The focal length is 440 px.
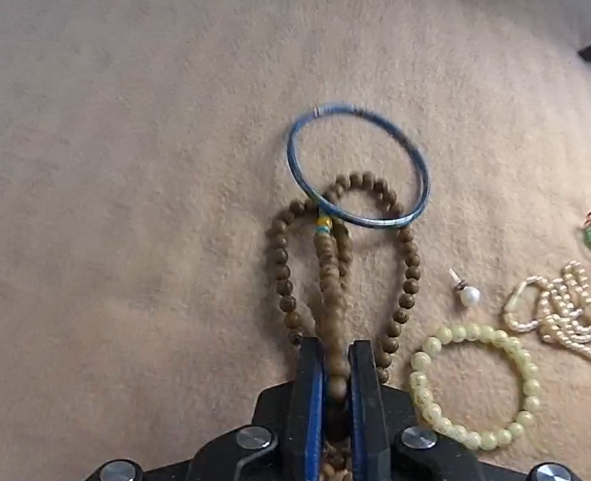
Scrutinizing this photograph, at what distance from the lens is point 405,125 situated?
0.215 m

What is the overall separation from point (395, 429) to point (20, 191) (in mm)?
180

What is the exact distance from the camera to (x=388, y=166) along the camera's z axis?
0.667 ft

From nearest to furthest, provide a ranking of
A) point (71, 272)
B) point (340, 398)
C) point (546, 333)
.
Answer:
point (340, 398), point (71, 272), point (546, 333)

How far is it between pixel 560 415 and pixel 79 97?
28.1 cm

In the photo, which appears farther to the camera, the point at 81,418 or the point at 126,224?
the point at 126,224

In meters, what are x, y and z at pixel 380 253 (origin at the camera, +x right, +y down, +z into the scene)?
(0.036, 0.005, 0.185)

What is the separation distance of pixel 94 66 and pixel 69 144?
5.0 cm

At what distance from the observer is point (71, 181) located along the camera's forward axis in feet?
0.575

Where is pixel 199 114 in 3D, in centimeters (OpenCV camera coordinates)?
(-4.6, -6.0, 19.8)

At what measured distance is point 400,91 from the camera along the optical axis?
0.225m

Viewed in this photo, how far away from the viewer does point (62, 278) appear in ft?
0.523

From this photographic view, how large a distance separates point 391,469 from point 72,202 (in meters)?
0.162

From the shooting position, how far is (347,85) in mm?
220

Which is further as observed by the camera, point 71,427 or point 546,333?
point 546,333

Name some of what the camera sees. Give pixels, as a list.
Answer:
- blue bangle (357, 167)
- brown wooden bead necklace (285, 284)

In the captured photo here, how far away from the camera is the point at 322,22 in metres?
0.238

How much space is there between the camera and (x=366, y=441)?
0.255ft
